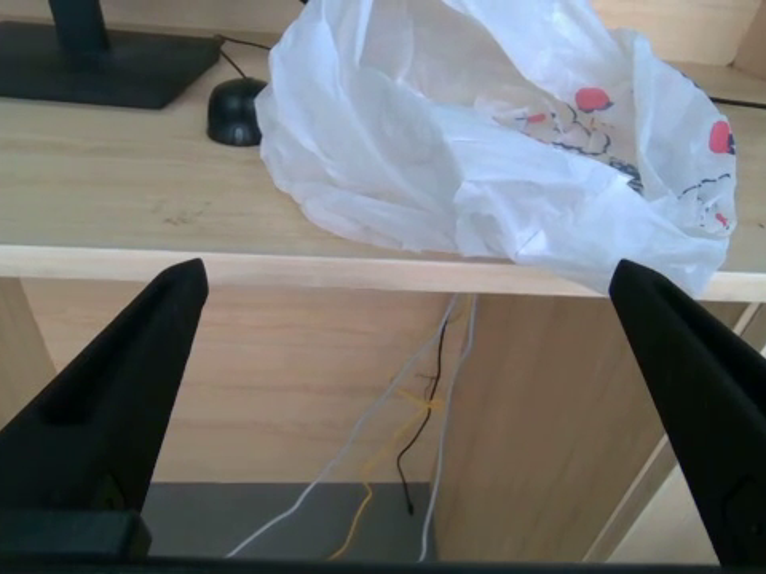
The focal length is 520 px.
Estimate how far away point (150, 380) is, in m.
0.101
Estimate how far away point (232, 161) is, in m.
0.345
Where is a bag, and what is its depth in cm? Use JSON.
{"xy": [505, 144], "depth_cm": 17.8}
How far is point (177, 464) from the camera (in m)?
1.149
